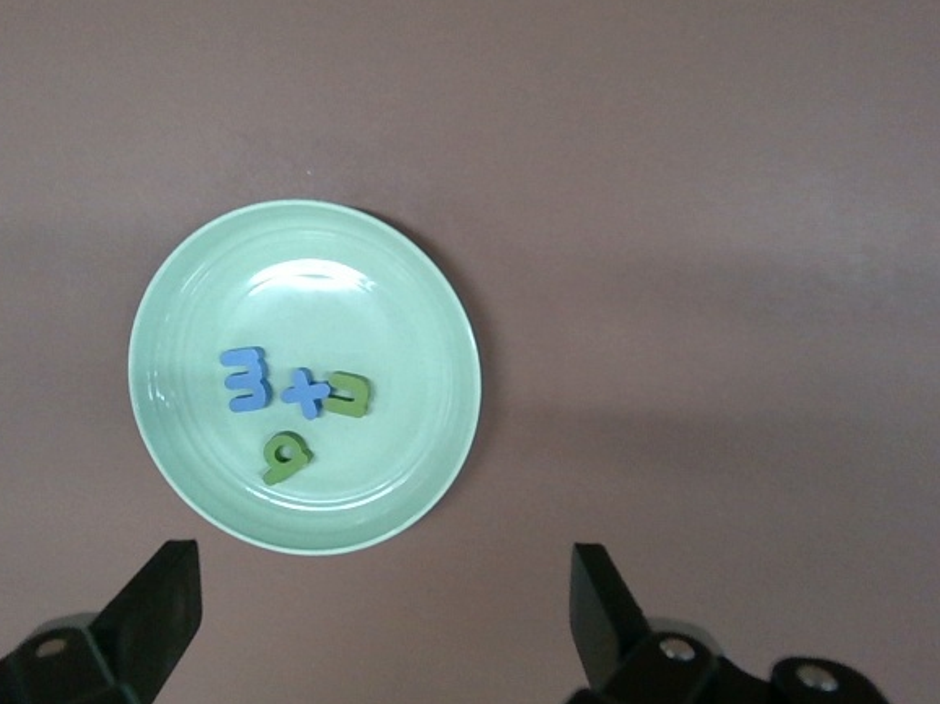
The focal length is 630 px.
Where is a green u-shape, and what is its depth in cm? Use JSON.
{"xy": [352, 395], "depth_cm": 36.7}
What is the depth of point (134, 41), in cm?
35.5
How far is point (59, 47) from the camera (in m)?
0.360
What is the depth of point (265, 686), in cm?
40.8
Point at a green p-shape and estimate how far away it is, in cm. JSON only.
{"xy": [288, 459], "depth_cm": 37.6}
